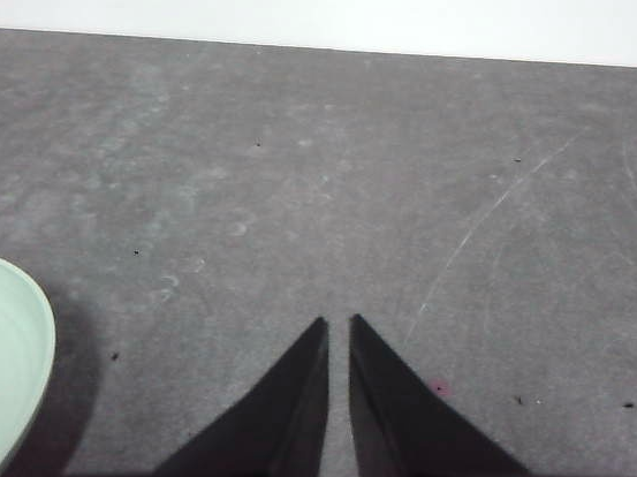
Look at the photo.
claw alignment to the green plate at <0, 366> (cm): left 16, down 8
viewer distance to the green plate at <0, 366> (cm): 24
